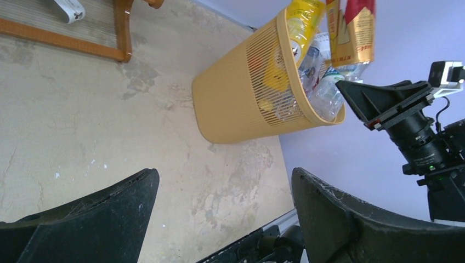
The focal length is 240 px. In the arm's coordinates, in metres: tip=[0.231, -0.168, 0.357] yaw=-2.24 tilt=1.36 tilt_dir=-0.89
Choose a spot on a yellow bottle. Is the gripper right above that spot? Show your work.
Yellow bottle: pixel (305, 10)
Where the gripper would land: (66, 211)
Gap right in the image ≈ 0.189 m
Gap up in the image ≈ 0.327 m
Image right, in the arm's axes = (cos(yaw), sin(yaw)) = (cos(-2.24), sin(-2.24)) = (-0.620, -0.784)
Image up, in the arm's axes = (-sin(yaw), cos(yaw)) = (0.784, -0.620)
Move = gap right × image right + gap up × image up = 0.189 × (-0.620, -0.784) + 0.327 × (0.784, -0.620) = (0.139, -0.351) m
Goal = tip + move = (0.231, -0.168) + (0.139, -0.351) = (0.370, -0.519) m
Length of the move = √(0.139² + (-0.351)²) = 0.378 m
Lined up (within 0.02 m)? 0.378 ≥ 0.02, so no
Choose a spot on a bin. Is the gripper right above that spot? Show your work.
Bin: pixel (239, 107)
Where the gripper would land: (66, 211)
Gap right in the image ≈ 0.225 m
Gap up in the image ≈ 0.223 m
Image right, in the arm's axes = (cos(yaw), sin(yaw)) = (cos(-2.24), sin(-2.24)) = (-0.620, -0.784)
Image up, in the arm's axes = (-sin(yaw), cos(yaw)) = (0.784, -0.620)
Move = gap right × image right + gap up × image up = 0.225 × (-0.620, -0.784) + 0.223 × (0.784, -0.620) = (0.035, -0.315) m
Goal = tip + move = (0.231, -0.168) + (0.035, -0.315) = (0.266, -0.483) m
Length of the move = √(0.035² + (-0.315)²) = 0.317 m
Lined up (within 0.02 m)? 0.317 ≥ 0.02, so no
